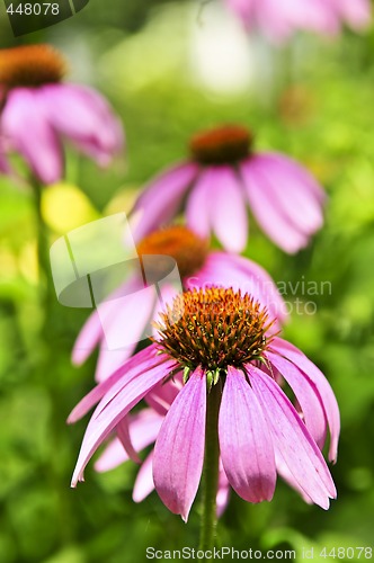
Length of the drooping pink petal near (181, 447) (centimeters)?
Around 4.0 cm long.
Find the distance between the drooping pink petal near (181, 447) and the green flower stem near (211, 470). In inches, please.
I'd say 1.1 in.
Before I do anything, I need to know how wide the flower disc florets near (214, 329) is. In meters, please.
Something like 0.034 m.
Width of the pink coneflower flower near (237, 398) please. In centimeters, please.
Probably around 6.5 cm.
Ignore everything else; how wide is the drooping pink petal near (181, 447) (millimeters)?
I'd put it at 13 mm.
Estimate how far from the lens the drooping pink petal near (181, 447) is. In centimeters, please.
Close to 35.1 cm.
